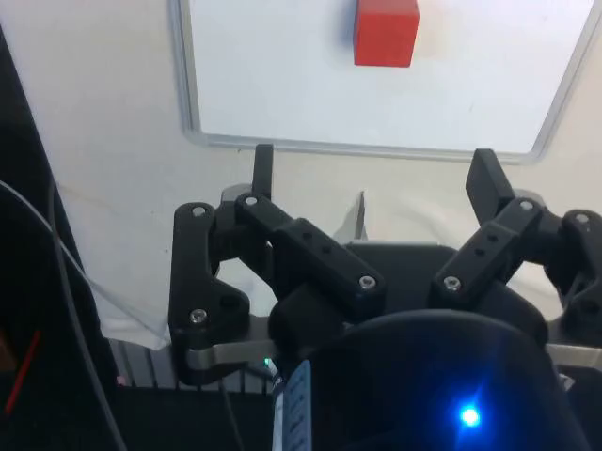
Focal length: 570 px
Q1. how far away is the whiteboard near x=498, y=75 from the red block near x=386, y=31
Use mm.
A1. 151 millimetres

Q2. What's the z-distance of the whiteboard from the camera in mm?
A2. 566 millimetres

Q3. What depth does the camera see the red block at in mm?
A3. 478 millimetres

